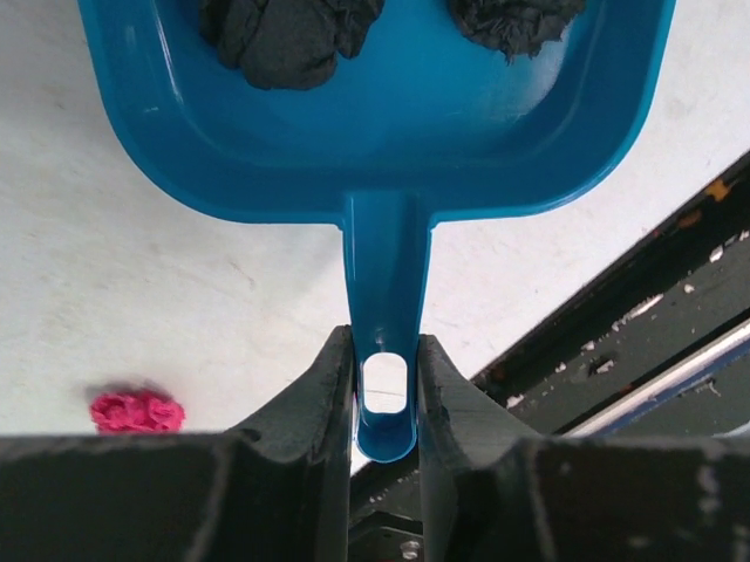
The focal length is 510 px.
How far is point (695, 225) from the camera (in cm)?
19.6
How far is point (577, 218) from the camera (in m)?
0.181
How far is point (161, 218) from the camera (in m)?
0.173
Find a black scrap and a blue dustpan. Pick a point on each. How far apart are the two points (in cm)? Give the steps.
Black scrap: pixel (279, 40), depth ≈ 11.3 cm
Blue dustpan: pixel (441, 134), depth ≈ 12.8 cm
Gap across the image ≈ 4.1 cm
Depth gap = 12.8 − 11.3 = 1.5 cm
Distance = √(gap across the image² + depth gap²) = √(4.1² + 1.5²) = 4.4 cm
